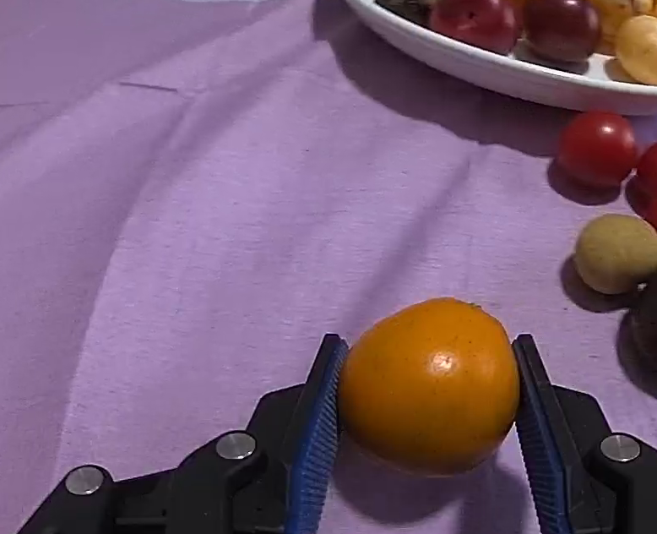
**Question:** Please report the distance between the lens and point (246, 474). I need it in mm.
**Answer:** 76

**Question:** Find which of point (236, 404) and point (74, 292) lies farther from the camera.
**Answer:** point (74, 292)

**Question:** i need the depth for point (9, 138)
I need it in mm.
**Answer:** 223

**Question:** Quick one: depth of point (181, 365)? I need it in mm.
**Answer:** 149

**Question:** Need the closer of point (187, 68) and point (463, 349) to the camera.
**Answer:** point (463, 349)

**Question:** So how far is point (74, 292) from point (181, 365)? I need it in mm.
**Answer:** 52

